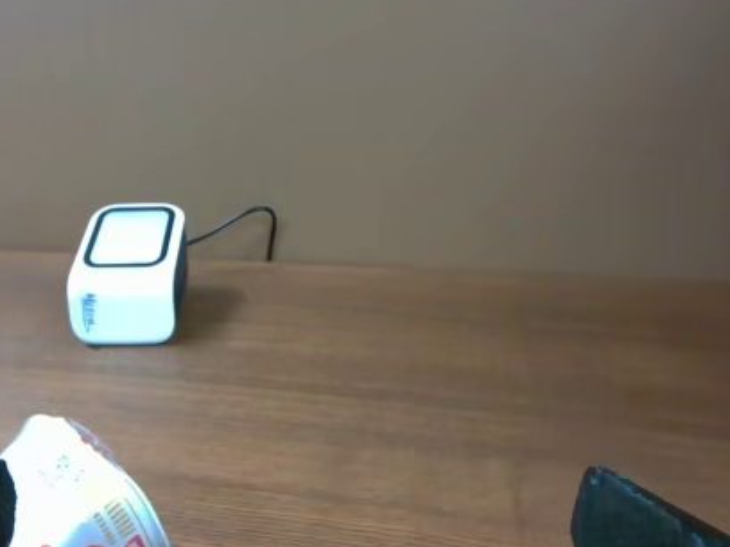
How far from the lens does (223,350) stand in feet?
1.556

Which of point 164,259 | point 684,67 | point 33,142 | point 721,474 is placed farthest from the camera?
point 33,142

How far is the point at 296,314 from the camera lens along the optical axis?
53.5 cm

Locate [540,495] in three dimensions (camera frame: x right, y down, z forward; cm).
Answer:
(10.0, 12.9, 34.8)

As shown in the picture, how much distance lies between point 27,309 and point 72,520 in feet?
1.239

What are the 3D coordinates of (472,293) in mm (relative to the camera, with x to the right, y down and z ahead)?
(103, 20, 589)

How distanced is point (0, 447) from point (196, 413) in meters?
0.128

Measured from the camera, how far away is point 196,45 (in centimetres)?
54.8

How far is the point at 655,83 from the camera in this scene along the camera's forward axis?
0.551 m

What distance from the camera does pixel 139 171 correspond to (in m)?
0.604

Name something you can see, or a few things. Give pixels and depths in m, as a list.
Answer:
- cup (85, 533): 0.213 m
- scanner (128, 273): 0.460 m

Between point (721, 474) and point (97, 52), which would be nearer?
point (721, 474)

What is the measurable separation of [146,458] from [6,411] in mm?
122

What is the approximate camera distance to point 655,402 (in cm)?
43.9

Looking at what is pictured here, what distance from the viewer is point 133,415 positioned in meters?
0.390

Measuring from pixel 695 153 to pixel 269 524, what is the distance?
1.662 ft

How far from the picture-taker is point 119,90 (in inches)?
22.34

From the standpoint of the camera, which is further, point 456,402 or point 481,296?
point 481,296
